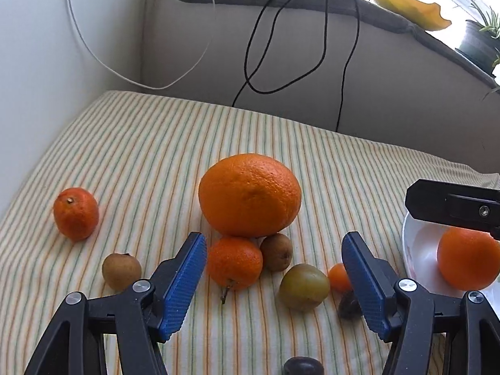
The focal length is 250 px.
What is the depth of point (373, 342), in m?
0.142
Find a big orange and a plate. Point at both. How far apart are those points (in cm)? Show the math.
Big orange: pixel (248, 194), depth ≈ 14.8 cm
Plate: pixel (421, 237), depth ≈ 21.7 cm
Difference in the image plane ≈ 17.2 cm
Depth difference = 21.7 − 14.8 = 6.9 cm
Straight-line distance = √(difference in the image plane² + depth difference²) = √(17.2² + 6.9²) = 18.5 cm
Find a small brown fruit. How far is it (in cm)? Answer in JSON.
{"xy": [121, 270], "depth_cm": 12.3}
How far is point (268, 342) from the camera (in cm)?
13.2
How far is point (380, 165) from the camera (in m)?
0.313
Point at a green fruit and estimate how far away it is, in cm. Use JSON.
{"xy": [305, 285], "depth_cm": 14.7}
